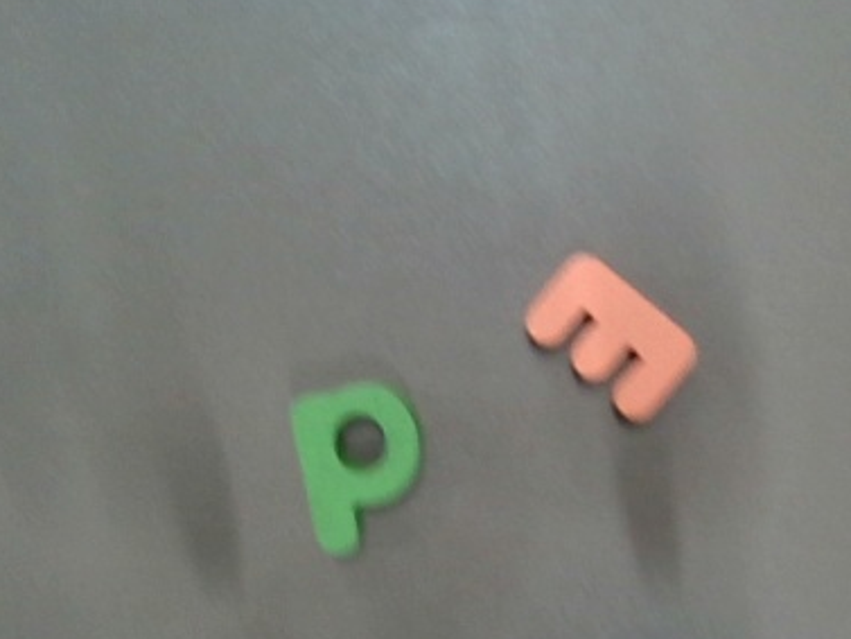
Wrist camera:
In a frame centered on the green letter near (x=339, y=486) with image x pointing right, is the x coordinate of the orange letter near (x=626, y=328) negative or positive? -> positive
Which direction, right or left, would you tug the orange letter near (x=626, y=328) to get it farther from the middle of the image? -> right
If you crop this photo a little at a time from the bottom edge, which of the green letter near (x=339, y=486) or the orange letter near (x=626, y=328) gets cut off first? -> the green letter
